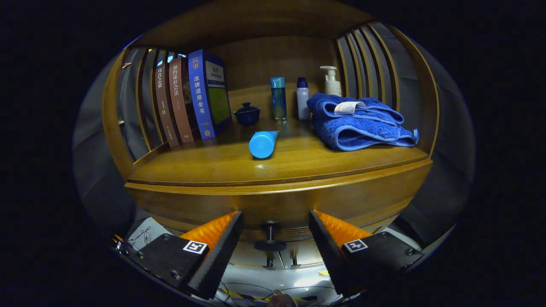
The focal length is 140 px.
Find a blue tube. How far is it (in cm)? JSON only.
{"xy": [262, 144], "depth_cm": 17.6}
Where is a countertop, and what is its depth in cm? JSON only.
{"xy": [298, 164], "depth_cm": 16.2}
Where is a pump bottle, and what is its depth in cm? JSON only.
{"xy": [332, 81], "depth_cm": 31.4}
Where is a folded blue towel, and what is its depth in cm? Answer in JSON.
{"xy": [360, 123], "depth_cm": 17.5}
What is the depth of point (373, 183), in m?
0.12
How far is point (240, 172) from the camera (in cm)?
15.9
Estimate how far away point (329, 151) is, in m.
0.19
